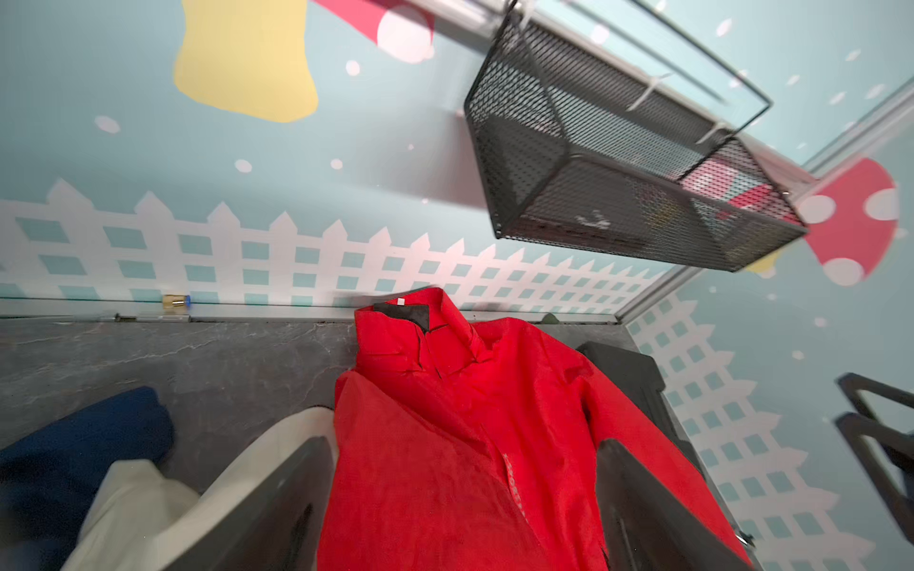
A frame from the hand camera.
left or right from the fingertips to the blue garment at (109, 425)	Left
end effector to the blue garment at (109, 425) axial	140 millimeters
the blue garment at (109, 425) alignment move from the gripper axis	Left: 319 millimeters, down: 155 millimeters
